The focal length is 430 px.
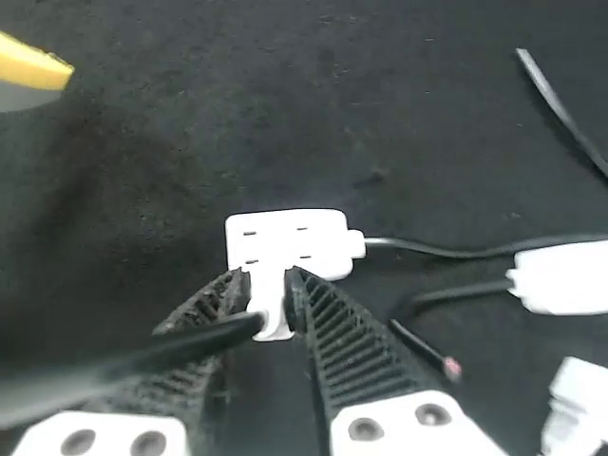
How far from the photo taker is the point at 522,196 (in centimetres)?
21.6

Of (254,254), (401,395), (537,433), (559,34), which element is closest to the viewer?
(401,395)

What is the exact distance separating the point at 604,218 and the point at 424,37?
131 mm

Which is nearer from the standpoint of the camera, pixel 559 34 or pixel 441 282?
pixel 441 282

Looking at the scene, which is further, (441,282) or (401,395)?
(441,282)

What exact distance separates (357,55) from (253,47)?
0.053 m

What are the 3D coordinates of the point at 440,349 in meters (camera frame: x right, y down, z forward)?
(0.064, 0.057, 0.195)

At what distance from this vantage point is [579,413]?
0.176 m

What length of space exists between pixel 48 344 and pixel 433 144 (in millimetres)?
194

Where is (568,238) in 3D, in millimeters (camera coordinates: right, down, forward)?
(133, 8, 214)

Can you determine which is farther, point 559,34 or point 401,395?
point 559,34

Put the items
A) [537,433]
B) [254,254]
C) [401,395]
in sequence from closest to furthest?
1. [401,395]
2. [254,254]
3. [537,433]

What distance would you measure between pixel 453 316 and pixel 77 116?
0.194 m

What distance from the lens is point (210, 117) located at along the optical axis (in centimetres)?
20.4

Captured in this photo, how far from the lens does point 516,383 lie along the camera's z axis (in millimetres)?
196

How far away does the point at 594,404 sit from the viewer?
17.3cm

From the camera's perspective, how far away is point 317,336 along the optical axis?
4.03 inches

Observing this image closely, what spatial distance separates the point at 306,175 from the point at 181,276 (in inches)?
2.87

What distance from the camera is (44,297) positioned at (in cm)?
17.8

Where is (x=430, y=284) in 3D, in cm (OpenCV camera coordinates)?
(6.1, 2.9, 20.0)

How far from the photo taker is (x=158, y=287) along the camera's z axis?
0.185 meters

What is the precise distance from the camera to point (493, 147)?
0.219 meters

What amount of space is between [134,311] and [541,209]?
0.648ft
